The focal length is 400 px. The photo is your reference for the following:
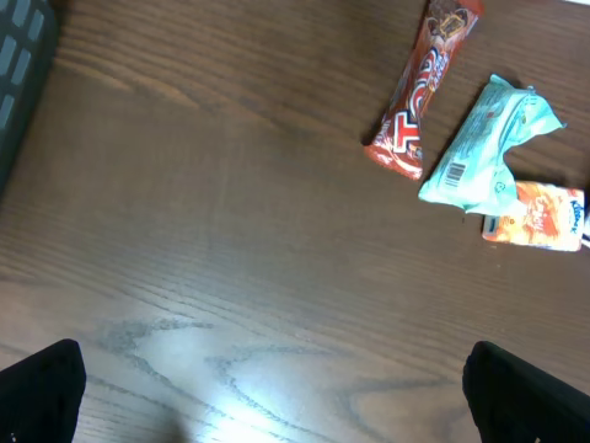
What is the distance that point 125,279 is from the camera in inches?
13.69

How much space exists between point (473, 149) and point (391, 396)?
0.755 ft

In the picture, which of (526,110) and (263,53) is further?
(263,53)

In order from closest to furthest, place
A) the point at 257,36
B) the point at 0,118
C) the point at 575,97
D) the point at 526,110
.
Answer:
1. the point at 0,118
2. the point at 526,110
3. the point at 257,36
4. the point at 575,97

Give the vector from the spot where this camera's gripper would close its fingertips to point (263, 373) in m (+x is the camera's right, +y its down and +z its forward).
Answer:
(-0.023, 0.103, 0.263)

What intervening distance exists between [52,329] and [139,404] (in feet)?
0.34

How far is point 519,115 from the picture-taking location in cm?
32.7

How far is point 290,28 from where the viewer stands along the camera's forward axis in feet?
1.18

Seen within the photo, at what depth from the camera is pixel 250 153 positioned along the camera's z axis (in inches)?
14.03

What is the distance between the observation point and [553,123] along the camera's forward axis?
0.34 metres

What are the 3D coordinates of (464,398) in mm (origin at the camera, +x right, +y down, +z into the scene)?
(155, 162, 373)

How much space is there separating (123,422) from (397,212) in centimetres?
31.1

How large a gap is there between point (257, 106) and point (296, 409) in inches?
10.83

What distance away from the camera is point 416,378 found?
370mm

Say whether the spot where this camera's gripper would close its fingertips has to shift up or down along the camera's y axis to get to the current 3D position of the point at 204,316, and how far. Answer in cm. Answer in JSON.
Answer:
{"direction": "down", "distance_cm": 5.1}

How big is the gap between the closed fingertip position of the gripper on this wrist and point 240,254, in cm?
26.5

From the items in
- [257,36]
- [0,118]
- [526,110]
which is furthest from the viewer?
[257,36]

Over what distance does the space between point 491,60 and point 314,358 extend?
31.6 cm

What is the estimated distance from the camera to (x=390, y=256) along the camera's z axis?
36.7 cm

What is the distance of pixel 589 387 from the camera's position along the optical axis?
383 millimetres

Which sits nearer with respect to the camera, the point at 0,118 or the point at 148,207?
the point at 0,118

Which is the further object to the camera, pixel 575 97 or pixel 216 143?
pixel 575 97

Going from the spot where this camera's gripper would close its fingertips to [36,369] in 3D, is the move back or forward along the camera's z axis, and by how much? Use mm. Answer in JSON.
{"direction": "back", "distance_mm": 20}

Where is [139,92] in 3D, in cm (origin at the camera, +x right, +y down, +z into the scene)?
(-13.9, -11.5, 34.8)

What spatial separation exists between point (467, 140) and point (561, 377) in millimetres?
238

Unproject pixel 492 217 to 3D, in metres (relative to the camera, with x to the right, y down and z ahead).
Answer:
(0.170, -0.004, 0.354)

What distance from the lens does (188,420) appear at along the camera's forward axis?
0.35m
